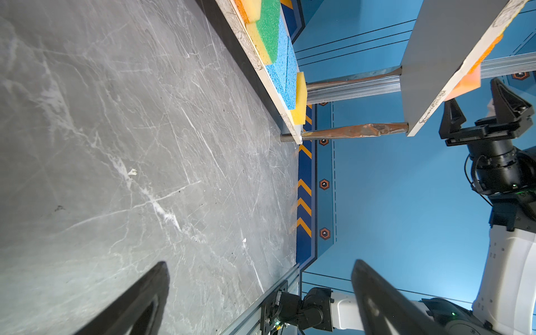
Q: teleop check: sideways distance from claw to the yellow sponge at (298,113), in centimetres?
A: 9.6 centimetres to the right.
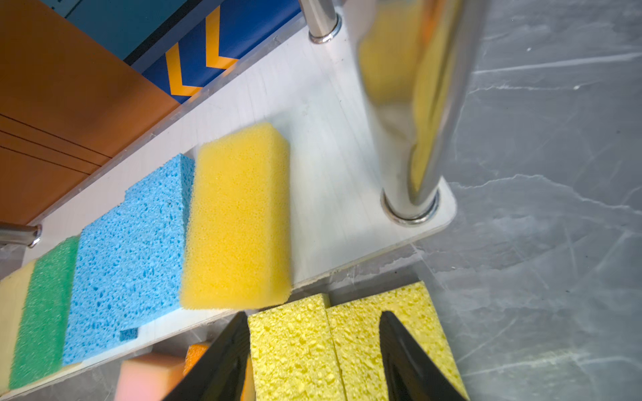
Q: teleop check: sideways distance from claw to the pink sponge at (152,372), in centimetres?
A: 15.0 centimetres to the left.
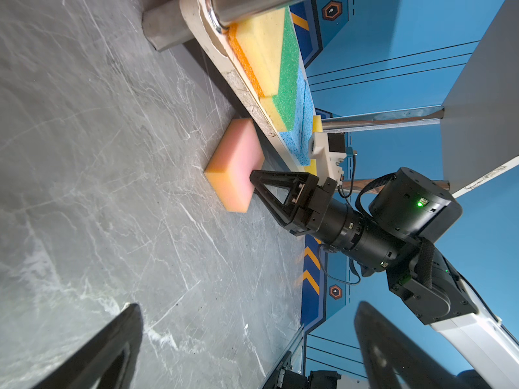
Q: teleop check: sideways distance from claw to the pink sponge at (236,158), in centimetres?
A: 1.2 centimetres to the left.
